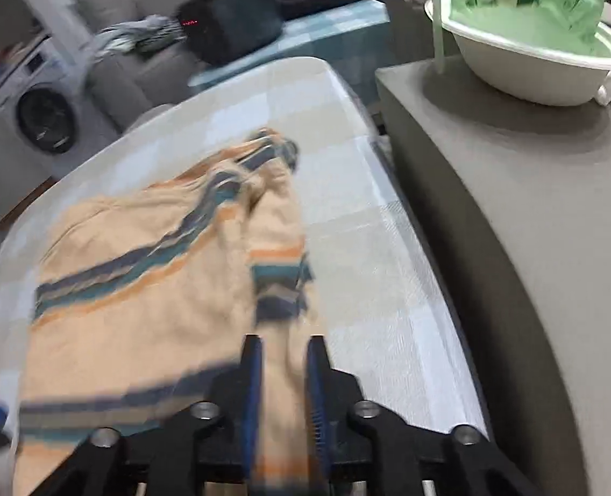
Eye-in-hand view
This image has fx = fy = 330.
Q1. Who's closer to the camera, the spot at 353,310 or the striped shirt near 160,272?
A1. the spot at 353,310

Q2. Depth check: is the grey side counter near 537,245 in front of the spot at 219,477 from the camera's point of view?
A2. no

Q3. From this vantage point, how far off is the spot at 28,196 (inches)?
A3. about 76.5in

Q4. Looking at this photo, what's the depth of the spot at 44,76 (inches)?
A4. about 49.8in

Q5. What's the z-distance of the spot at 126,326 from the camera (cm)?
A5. about 18.0cm

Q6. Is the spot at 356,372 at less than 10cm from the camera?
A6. no

